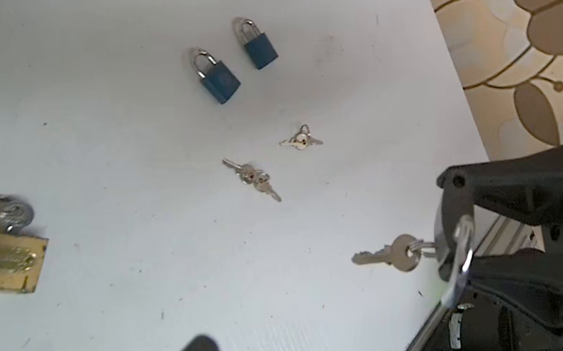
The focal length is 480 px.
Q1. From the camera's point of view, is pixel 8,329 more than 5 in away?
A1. Yes

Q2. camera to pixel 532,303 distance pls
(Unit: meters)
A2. 0.195

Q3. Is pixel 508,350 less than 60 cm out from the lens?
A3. Yes

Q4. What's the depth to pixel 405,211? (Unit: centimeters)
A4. 52.9

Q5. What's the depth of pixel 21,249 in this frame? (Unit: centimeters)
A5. 29.3

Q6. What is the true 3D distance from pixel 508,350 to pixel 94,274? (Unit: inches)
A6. 14.7

